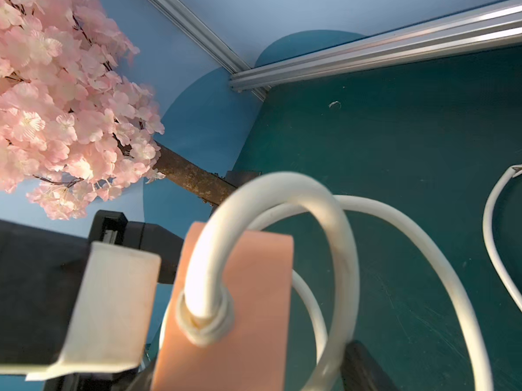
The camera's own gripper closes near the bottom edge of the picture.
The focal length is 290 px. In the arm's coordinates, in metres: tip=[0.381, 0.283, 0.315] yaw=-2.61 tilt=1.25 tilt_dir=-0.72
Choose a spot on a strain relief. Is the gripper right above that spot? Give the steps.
Strain relief: pixel (204, 320)
Going straight down, the gripper lands at: (257, 369)
Offset right in the picture: about 0.013 m (measured parallel to the ground, though from here the point appears left of the landing spot)
Offset up in the picture: about 0.004 m
Picture right, in the arm's axes = (cos(yaw), sin(yaw)) = (cos(-2.61), sin(-2.61)) = (-0.862, -0.507)
Picture up, in the arm's axes = (-sin(yaw), cos(yaw)) = (0.507, -0.862)
Move = offset right * picture right + offset up * picture up = 0.013 * (-0.862, -0.507) + 0.004 * (0.507, -0.862) = (-0.009, -0.010) m
Target = tip + move = (0.381, 0.283) + (-0.009, -0.010) = (0.372, 0.273) m
Distance to move = sqrt((-0.009)^2 + (-0.010)^2) = 0.013 m
Lined up (within 0.02 m)? 0.013 < 0.02, so yes
